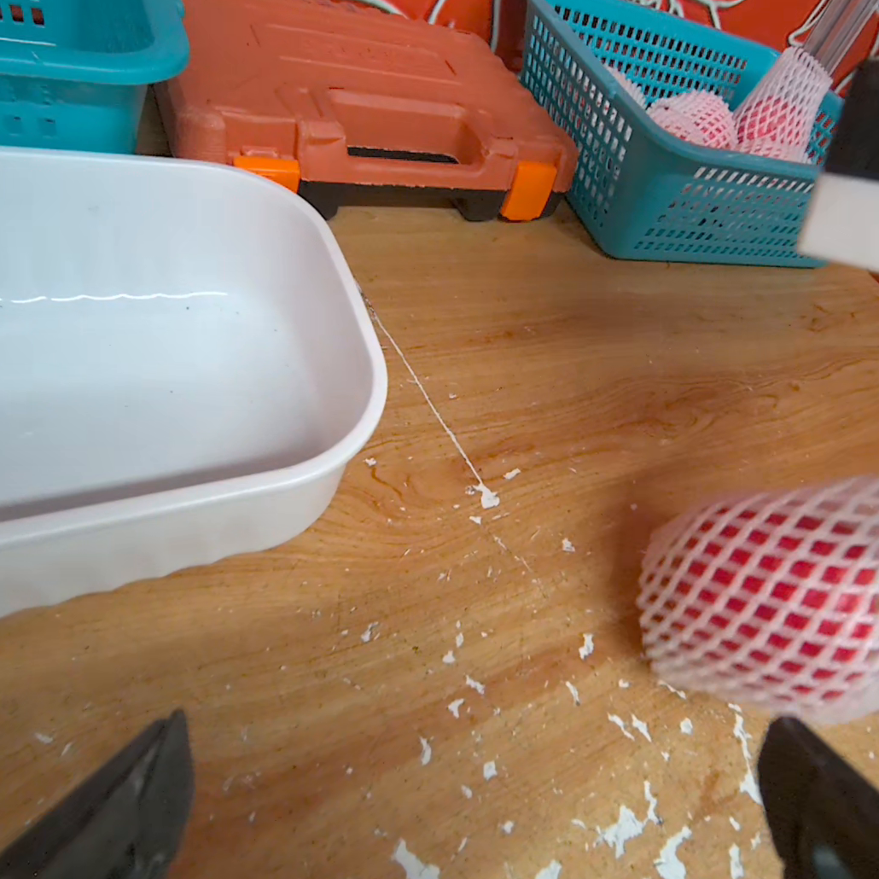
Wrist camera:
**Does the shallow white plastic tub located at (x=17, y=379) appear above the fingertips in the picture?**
yes

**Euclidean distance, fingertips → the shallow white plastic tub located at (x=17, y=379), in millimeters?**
242 mm

